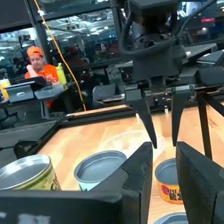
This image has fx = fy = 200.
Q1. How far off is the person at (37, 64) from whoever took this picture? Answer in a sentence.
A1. In this image, the depth of the person at (37, 64) is roughly 2.85 m.

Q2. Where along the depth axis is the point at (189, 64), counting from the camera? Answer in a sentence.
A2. From the viewpoint of this photo, the point at (189, 64) is 1.05 m away.

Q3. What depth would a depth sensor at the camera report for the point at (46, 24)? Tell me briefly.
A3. The point at (46, 24) sits 3.45 m from the camera.

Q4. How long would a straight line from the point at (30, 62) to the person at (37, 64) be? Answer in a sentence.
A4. A straight line from the point at (30, 62) to the person at (37, 64) would be 0.09 m long.

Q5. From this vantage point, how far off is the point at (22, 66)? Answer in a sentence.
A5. The point at (22, 66) appears at a camera distance of 3.68 m.

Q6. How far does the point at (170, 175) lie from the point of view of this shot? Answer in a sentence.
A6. As far as I can tell, the point at (170, 175) is 0.28 m from the camera.

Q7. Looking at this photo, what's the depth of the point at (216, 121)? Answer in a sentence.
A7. The camera sees the point at (216, 121) at a depth of 0.56 m.

